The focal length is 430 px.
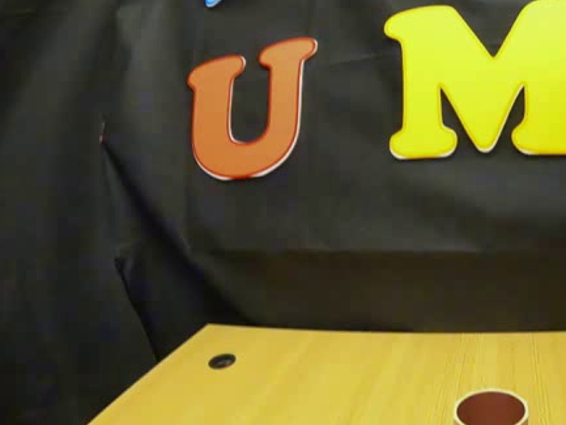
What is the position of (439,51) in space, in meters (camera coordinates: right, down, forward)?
(0.187, -0.258, 0.509)

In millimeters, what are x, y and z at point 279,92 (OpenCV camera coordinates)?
(-23, -209, 636)

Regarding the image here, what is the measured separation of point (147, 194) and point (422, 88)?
1.742ft

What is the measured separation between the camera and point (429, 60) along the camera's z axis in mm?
518

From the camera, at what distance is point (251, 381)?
1.703 feet

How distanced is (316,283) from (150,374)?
1.048 ft

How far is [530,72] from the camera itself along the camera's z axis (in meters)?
0.45

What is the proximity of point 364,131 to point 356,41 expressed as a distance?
0.532 feet

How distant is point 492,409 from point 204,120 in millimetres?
643

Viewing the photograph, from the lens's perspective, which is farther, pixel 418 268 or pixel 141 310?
pixel 141 310

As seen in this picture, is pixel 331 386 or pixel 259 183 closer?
pixel 331 386

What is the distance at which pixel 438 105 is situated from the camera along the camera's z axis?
1.697 feet

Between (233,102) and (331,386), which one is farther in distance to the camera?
(233,102)

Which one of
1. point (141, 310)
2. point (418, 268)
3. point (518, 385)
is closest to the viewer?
point (518, 385)

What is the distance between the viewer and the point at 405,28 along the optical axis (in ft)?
1.74

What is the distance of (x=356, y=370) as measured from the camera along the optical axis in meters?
0.49

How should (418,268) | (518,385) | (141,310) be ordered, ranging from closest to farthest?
(518,385), (418,268), (141,310)

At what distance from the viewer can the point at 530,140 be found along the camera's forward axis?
45.9 cm

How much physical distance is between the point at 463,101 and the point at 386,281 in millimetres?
307

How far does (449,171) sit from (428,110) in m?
0.10

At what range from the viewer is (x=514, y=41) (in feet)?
1.50

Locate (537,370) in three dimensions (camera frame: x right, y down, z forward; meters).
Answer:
(0.292, 0.219, 0.390)

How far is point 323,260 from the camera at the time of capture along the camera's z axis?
0.62 metres
